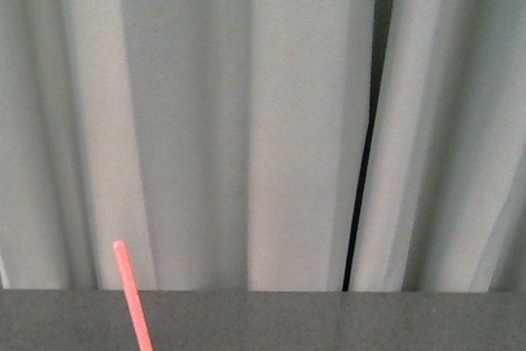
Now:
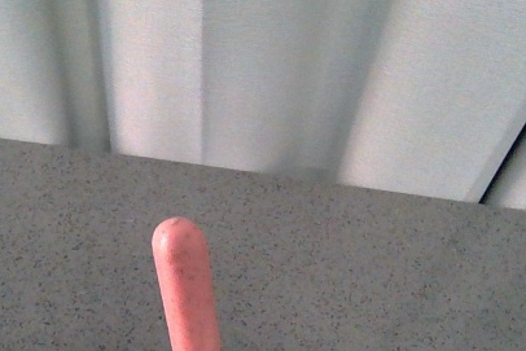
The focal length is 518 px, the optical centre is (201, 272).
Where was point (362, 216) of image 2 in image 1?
[260, 306]
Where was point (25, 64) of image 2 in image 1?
[44, 240]
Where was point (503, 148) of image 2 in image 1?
[338, 255]
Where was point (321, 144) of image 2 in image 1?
[233, 269]
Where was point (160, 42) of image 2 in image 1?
[123, 219]
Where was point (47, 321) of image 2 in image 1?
out of view
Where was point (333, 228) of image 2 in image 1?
[242, 314]
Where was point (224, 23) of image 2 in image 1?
[158, 205]
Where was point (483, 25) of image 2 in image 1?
[296, 190]
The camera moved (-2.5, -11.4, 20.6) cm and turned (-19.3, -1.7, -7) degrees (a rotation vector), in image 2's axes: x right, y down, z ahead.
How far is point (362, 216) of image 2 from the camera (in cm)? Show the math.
Same point in image 1: (260, 306)
Lens distortion: small
With the camera's turn undone = (260, 306) rotated by (19.3, 1.7, 7) degrees = (284, 137)
Parallax in y = 137 - 216 = -79 px
Pixels from centre = 137 - 272 = -135 px
Depth = (focal length * move down - pixels from centre * move ahead) / parallax = (518 * (-11.4) - (-135) * 20.6) / (-79) = (-5905.2 - (-2781)) / (-79) = -3124.2 / (-79) = 39.5 cm
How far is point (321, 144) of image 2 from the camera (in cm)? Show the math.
Same point in image 1: (233, 269)
Lens distortion: small
With the camera's turn undone = (233, 269) rotated by (19.3, 1.7, 7) degrees = (262, 93)
Parallax in x = 262 - 321 = -59 px
Pixels from centre = 262 - 201 = 61 px
Depth = (focal length * move right - pixels from centre * move ahead) / parallax = (518 * (-2.5) - 61 * 20.6) / (-59) = (-1295 - 1256.6) / (-59) = -2551.6 / (-59) = 43.2 cm
